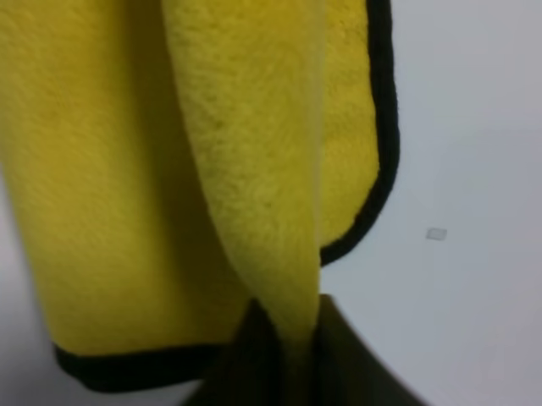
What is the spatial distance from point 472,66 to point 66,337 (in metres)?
0.185

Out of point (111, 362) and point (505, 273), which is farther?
point (505, 273)

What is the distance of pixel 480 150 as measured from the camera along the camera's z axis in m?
0.224

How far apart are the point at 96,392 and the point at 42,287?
0.150ft

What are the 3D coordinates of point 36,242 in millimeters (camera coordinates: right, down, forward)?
(-75, 12, 165)

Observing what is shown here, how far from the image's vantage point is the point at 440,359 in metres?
0.253

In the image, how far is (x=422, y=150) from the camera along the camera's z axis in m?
0.214

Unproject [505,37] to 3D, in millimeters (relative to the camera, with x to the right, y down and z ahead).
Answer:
(95, -68, 213)

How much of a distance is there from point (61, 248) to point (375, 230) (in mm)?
122

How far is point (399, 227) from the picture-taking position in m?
0.221

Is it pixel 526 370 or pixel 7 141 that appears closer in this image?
pixel 7 141

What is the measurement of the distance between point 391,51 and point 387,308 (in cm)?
11.0

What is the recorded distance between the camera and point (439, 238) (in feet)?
0.756

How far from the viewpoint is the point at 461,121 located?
216mm

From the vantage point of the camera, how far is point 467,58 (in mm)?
209

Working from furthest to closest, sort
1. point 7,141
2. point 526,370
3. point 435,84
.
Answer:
point 526,370
point 435,84
point 7,141

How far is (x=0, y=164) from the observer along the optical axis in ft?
0.522

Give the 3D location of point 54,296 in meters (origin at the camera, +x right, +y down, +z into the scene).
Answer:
(-0.072, 0.031, 0.172)

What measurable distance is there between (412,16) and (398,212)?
0.255 feet

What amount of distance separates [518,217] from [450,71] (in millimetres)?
82

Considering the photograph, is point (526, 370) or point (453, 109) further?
point (526, 370)

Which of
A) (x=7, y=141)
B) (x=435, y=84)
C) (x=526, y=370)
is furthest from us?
(x=526, y=370)

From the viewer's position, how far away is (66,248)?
167 millimetres
